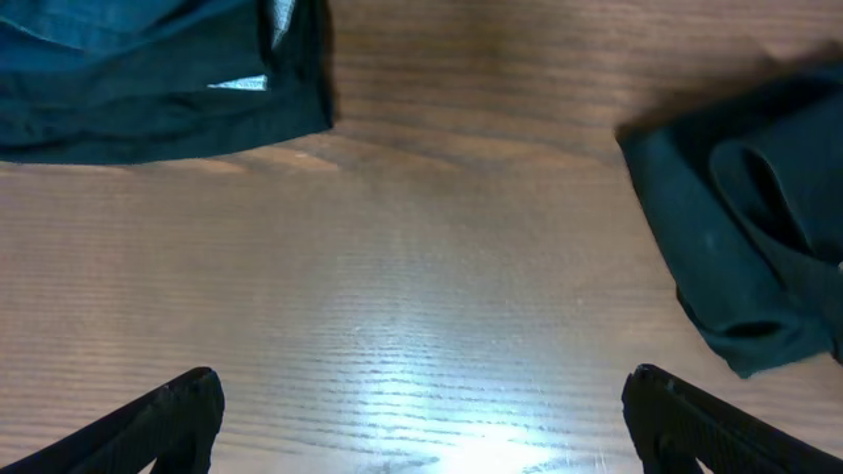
what move, relative to the hand itself, reaches the cloth at pixel (x=735, y=170)
7 inches right, 0 inches up and 6 inches forward.
